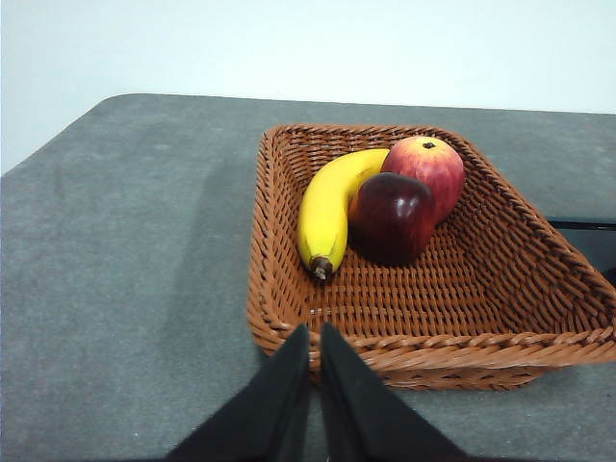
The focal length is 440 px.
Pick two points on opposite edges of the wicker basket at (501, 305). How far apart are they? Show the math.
Physical span ≈ 19.2 cm
Opposite edges: (251, 254), (585, 259)
Apparent span = √((585 - 251)² + (259 - 254)²) = 334 px
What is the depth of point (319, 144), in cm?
42.9
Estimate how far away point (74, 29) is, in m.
0.635
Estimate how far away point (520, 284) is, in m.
0.282
